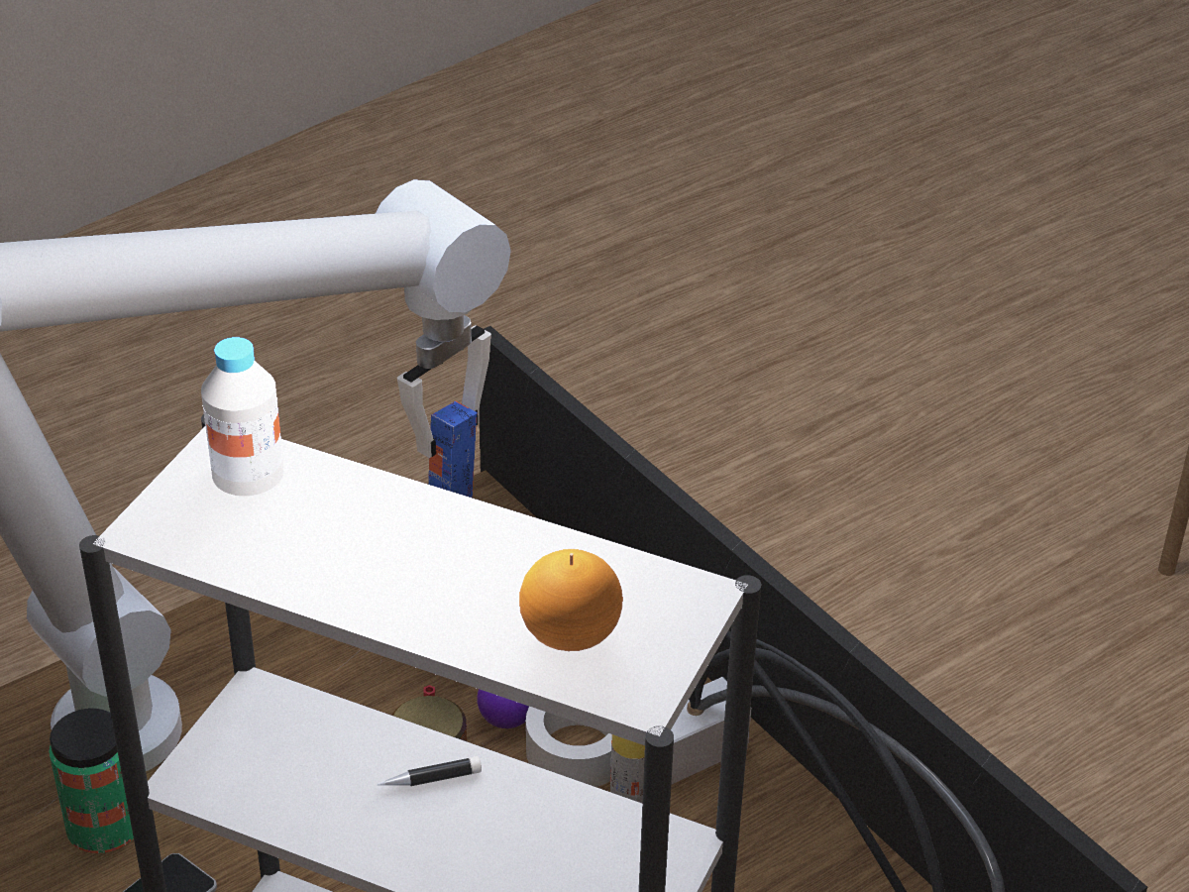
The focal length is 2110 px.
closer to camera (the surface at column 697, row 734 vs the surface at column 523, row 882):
The surface at column 523, row 882
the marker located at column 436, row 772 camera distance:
1.88 m
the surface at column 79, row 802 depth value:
2.16 m
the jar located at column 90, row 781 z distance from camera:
2.14 m
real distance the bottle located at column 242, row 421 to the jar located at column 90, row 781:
0.62 m
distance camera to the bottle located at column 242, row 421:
1.68 m
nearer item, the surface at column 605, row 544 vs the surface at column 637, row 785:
The surface at column 605, row 544
